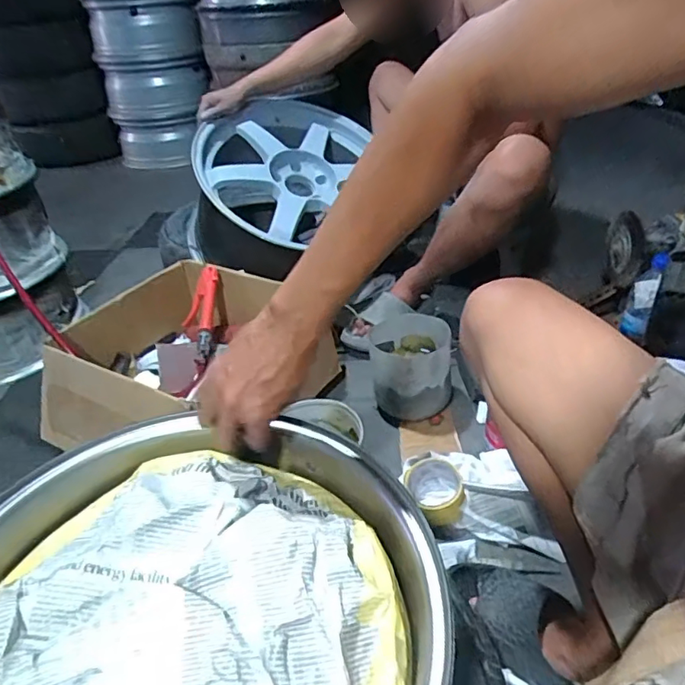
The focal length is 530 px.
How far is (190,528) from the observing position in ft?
1.447

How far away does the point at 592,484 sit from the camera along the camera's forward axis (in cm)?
45.6

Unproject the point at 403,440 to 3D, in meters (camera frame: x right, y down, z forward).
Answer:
(0.109, 0.175, 0.954)

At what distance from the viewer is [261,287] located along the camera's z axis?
1082 millimetres

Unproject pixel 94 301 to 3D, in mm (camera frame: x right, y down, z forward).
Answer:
(-700, -115, 1507)

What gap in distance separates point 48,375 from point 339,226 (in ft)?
2.367

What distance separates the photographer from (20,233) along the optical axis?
1126mm

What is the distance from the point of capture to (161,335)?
1152mm

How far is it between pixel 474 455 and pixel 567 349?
1.529ft

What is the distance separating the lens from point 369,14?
1201 mm

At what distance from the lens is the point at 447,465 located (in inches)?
33.28

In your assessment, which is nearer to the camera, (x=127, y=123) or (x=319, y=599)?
(x=319, y=599)

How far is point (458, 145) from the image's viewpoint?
14.59 inches

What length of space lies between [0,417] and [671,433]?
108.4 cm

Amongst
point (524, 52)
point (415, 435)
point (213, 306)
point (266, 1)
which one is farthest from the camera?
point (266, 1)

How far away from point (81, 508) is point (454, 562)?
0.488m

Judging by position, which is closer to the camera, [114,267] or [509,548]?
[509,548]

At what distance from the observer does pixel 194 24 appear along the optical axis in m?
2.066

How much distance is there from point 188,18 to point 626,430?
88.40 inches

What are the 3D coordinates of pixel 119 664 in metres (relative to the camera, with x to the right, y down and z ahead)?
(-0.144, 0.207, 0.343)

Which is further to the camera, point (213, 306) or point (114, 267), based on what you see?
point (114, 267)

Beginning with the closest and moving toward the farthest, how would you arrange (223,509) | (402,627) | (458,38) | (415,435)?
(458,38) → (402,627) → (223,509) → (415,435)

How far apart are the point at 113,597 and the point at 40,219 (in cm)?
105.5
